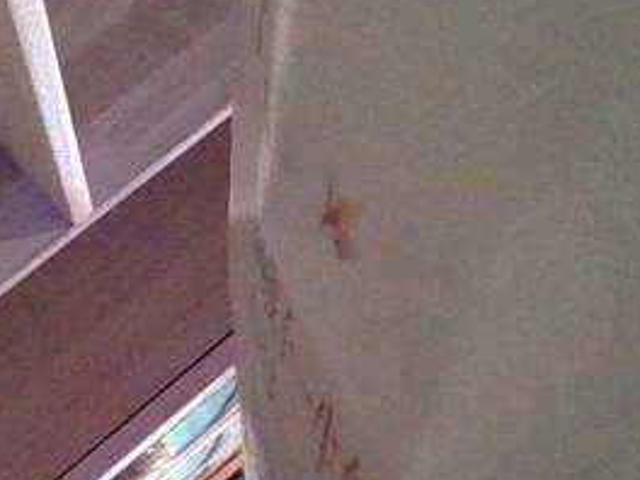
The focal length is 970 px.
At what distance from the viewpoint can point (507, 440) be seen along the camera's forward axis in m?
0.07

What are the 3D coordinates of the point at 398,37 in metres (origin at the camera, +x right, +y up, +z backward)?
(0.006, 0.015, -0.079)

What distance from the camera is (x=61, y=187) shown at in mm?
629

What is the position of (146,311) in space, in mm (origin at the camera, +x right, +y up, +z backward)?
(-138, -56, -760)

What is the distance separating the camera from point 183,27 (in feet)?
2.47

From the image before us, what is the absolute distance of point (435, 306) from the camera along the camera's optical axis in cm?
7.4

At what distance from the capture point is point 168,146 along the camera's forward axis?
0.73 meters

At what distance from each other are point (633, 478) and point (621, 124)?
0.070 ft

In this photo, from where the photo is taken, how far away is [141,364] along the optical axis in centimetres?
76.3

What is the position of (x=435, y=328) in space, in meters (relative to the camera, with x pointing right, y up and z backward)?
(0.008, -0.007, -0.074)

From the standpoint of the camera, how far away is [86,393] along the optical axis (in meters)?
0.74

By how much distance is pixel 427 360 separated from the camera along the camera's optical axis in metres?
0.07

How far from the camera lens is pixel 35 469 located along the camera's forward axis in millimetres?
723
